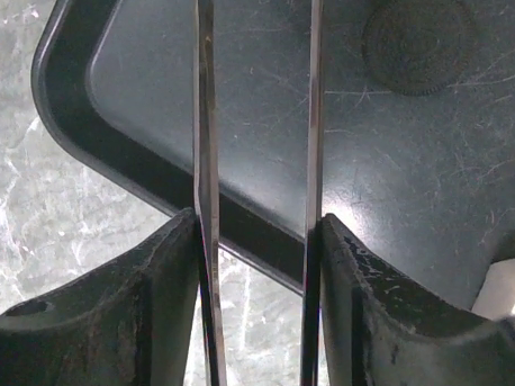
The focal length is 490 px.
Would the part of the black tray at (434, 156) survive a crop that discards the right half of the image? no
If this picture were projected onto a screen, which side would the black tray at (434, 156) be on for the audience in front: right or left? right
